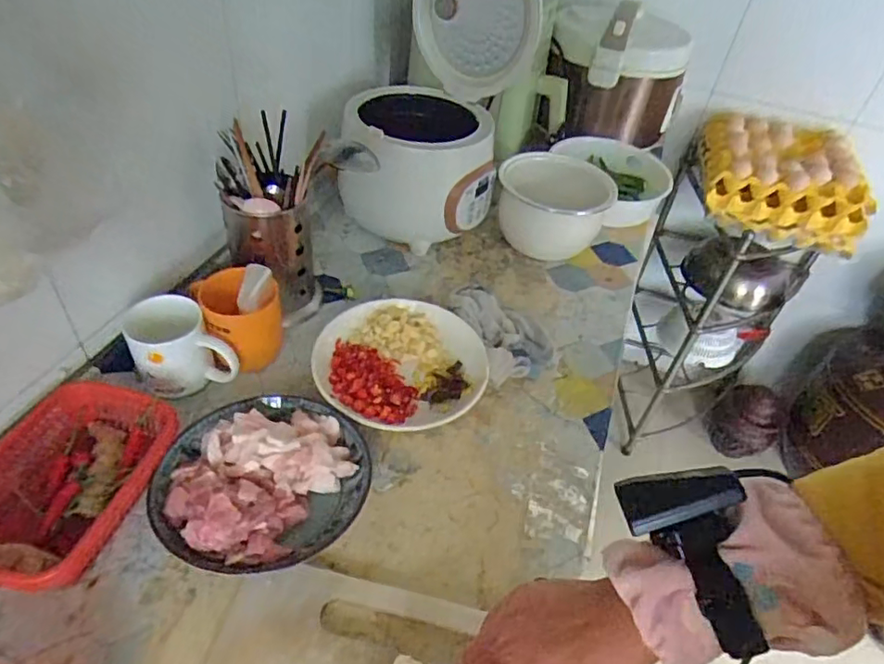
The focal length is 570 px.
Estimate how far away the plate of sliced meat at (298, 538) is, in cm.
55.2
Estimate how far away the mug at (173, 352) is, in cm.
62.6
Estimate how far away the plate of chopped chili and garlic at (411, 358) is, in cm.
69.3
